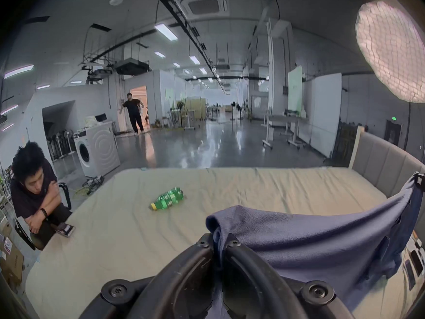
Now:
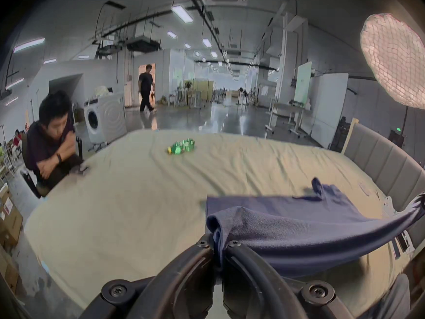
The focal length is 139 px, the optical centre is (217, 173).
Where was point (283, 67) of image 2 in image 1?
[273, 75]
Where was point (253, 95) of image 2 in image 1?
[247, 108]
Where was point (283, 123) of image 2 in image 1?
[280, 135]
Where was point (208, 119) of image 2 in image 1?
[204, 139]
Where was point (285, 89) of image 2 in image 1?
[278, 98]
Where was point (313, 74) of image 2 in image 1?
[304, 79]
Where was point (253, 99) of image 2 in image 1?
[246, 111]
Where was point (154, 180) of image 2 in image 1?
[138, 255]
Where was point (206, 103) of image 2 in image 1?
[200, 123]
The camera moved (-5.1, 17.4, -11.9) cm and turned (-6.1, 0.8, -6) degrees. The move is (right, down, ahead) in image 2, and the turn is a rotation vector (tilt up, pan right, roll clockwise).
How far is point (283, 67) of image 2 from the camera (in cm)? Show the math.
In image 1: (273, 75)
Lens distortion: too large to triangulate
Estimated depth ≈ 406.1 cm
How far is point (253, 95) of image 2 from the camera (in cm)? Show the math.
In image 1: (247, 108)
Lens distortion: too large to triangulate
Estimated depth ≈ 592.1 cm
